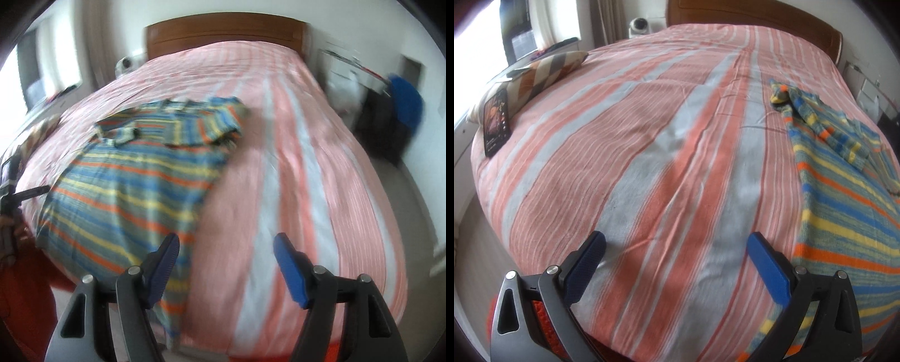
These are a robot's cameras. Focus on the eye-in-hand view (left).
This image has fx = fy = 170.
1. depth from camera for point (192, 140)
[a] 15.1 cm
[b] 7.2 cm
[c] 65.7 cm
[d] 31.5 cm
d
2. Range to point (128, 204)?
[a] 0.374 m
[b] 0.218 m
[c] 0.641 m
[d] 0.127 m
b
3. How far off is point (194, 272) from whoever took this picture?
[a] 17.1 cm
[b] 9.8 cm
a
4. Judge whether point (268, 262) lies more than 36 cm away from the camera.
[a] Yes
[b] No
b
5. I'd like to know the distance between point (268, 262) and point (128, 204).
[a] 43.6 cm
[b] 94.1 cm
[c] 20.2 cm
c
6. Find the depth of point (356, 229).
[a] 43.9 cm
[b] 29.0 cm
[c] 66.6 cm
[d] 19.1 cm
d
